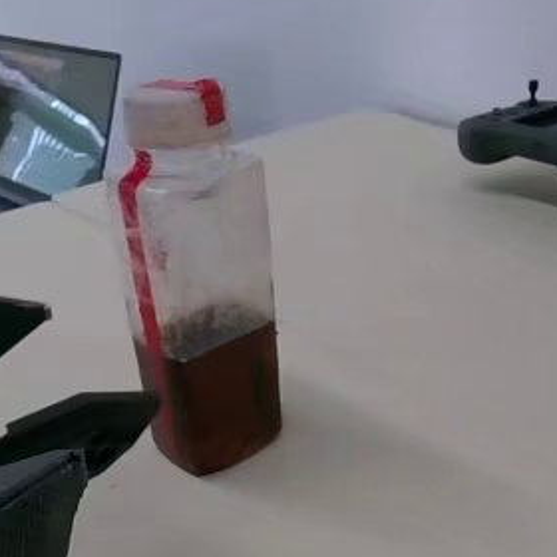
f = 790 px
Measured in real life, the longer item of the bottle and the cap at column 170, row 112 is the bottle.
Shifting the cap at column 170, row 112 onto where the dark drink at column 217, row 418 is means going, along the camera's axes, 1.4 centimetres right, 11.5 centimetres down and 5.5 centimetres forward.
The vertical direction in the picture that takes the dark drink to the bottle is up.
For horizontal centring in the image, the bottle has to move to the right.
